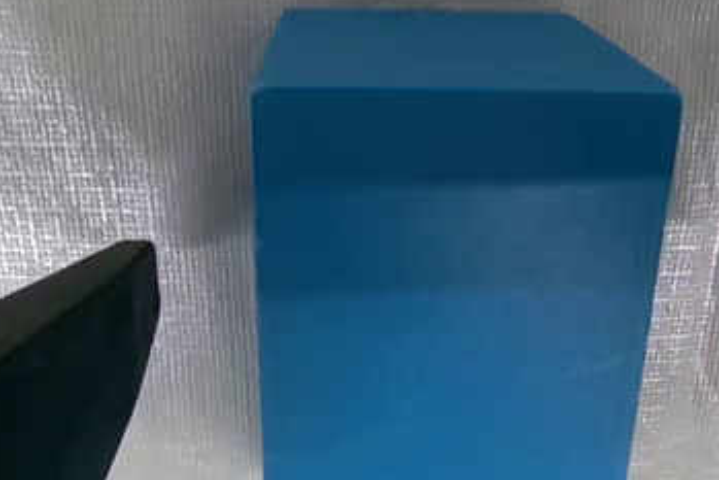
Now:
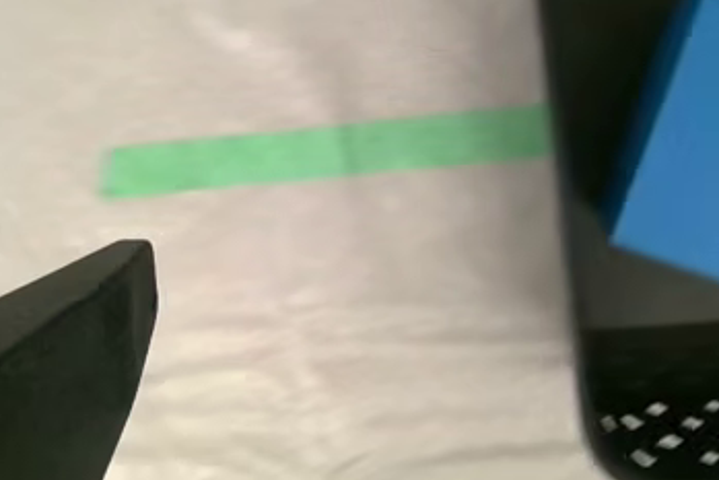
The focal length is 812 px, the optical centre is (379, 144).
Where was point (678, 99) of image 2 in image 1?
out of view
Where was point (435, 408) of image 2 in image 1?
out of view
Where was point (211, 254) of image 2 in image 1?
out of view
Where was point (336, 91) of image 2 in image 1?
out of view
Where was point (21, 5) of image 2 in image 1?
out of view
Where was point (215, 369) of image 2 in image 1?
out of view
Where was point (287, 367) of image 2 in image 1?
out of view
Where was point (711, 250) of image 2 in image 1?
out of view
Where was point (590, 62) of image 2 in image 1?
out of view
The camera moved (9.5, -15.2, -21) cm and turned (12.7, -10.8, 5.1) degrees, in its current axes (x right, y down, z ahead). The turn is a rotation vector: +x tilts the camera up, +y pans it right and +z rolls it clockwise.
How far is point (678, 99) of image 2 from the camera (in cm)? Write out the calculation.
Same point in image 1: out of view, so can't triangulate
Depth by eye ≈ 23.5 cm
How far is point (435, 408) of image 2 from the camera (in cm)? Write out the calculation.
Same point in image 1: out of view, so can't triangulate
Depth by eye ≈ 30.1 cm
